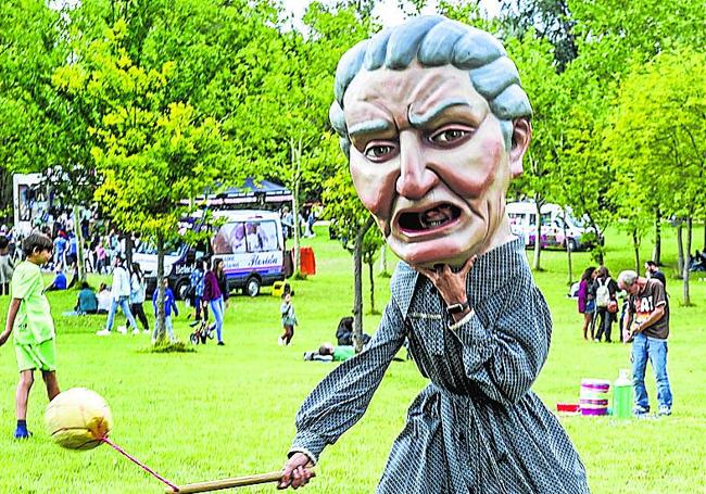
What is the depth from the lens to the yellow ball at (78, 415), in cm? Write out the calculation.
Edges: (44, 418), (112, 418)
Real span across the line of sight ~ 25.9 cm
Span in the image = 112 - 44 = 68 px
Focal length ~ 1280 px
Depth = focal length * real span / span in the image = 1280 * 25.9 / 68 = 487.5 cm
